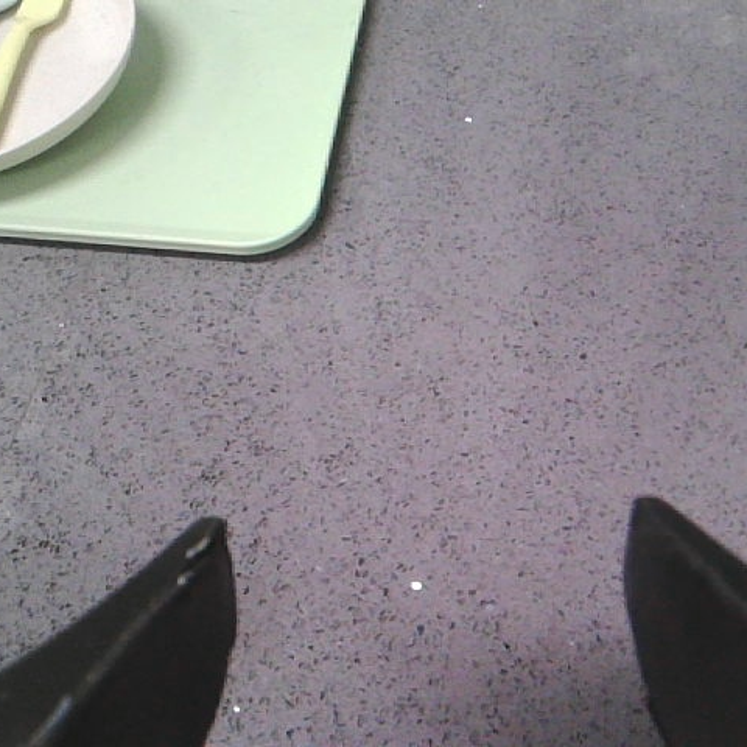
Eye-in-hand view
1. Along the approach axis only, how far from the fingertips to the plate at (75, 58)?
0.386 metres
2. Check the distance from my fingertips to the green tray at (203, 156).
0.345 metres
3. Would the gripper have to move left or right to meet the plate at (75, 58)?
Left
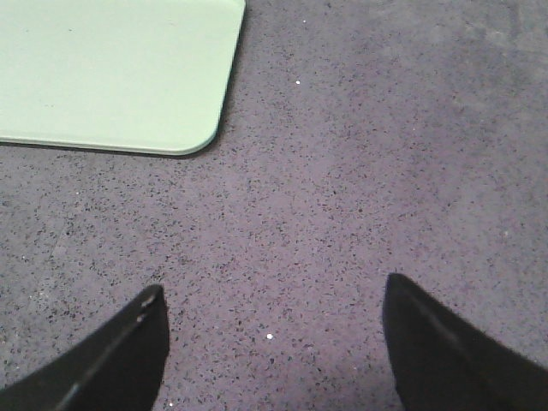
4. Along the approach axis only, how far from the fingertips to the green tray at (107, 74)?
0.357 metres
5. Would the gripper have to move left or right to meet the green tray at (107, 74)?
Left
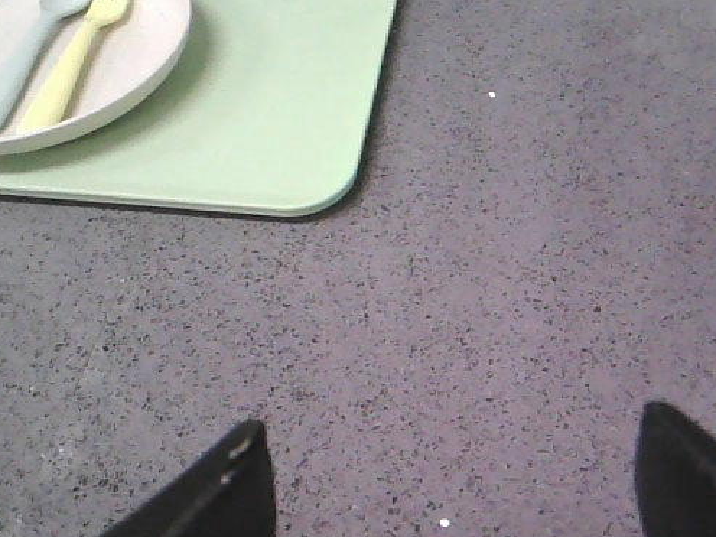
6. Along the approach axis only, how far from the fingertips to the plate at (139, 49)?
0.382 metres
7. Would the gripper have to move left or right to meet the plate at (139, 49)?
Left
